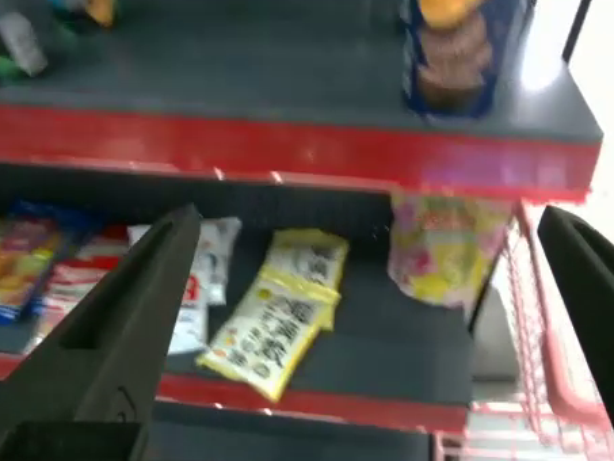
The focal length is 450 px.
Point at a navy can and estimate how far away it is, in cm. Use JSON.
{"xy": [460, 19], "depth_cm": 25.0}
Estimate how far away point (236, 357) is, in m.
0.628
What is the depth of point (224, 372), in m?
0.619
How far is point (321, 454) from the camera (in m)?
0.960
